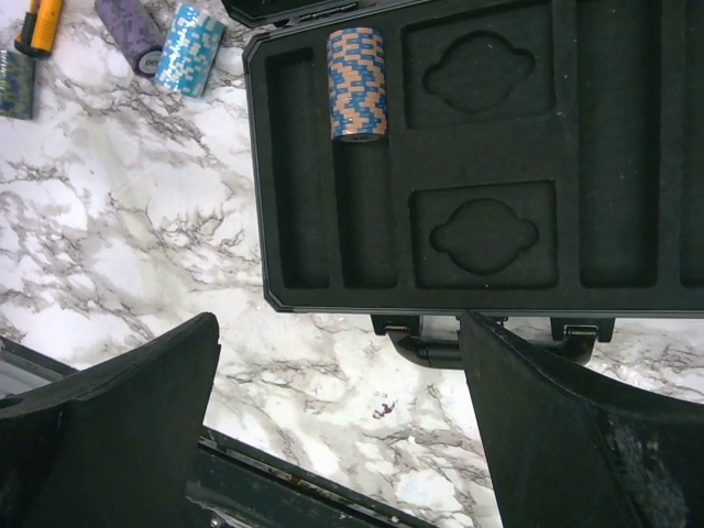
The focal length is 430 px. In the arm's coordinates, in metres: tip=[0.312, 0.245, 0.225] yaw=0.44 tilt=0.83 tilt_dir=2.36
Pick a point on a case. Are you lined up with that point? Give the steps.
Case: pixel (534, 182)
Spot straight below the gripper: (430, 271)
Gap right in the image ≈ 0.066 m
Gap up in the image ≈ 0.058 m
Image right, in the arm's axes = (cos(yaw), sin(yaw)) = (cos(0.44), sin(0.44)) = (0.905, 0.426)
Image up, in the arm's axes = (-sin(yaw), cos(yaw)) = (-0.426, 0.905)
Move = gap right × image right + gap up × image up = 0.066 × (0.905, 0.426) + 0.058 × (-0.426, 0.905) = (0.035, 0.081) m
Target = tip + move = (0.312, 0.245) + (0.035, 0.081) = (0.347, 0.326) m
Length of the move = √(0.035² + 0.081²) = 0.088 m
Lined up (within 0.02 m)? 0.088 ≥ 0.02, so no
